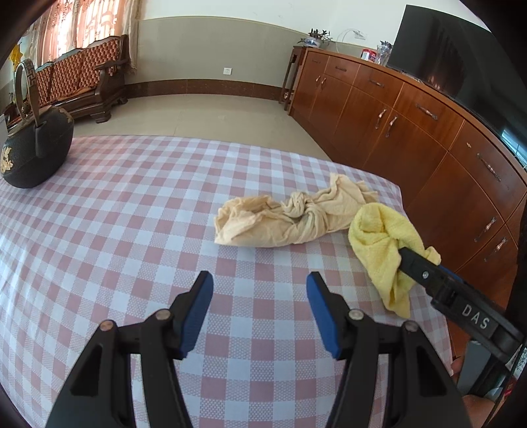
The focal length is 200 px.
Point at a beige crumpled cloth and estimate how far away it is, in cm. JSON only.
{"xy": [280, 221], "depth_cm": 15.3}
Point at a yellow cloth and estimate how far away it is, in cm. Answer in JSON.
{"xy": [375, 237], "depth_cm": 14.3}
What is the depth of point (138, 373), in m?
0.083
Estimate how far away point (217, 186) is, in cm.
20.5
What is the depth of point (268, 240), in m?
0.146
